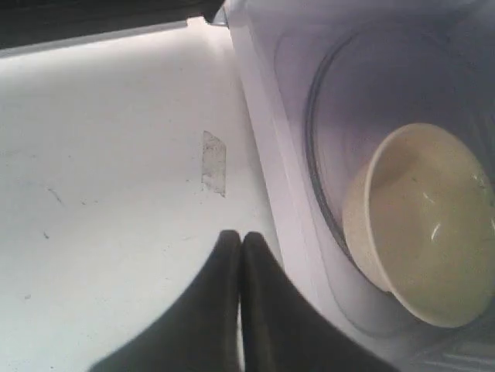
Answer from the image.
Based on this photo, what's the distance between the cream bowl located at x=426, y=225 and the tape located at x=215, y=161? approx 182 mm
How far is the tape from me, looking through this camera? 305 mm, roughly.
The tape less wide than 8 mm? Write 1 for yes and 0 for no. 0
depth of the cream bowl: Close to 318 mm.
